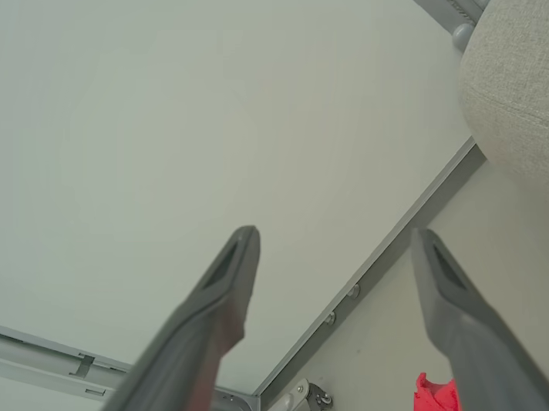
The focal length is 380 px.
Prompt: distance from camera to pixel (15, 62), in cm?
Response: About 63.8cm.

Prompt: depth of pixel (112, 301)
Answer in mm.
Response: About 871mm.

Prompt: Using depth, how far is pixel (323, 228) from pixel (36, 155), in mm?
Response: About 541mm.

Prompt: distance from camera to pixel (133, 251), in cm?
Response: About 81.2cm.

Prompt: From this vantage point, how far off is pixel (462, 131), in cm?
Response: About 70.2cm.

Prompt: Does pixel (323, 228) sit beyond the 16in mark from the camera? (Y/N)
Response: Y.

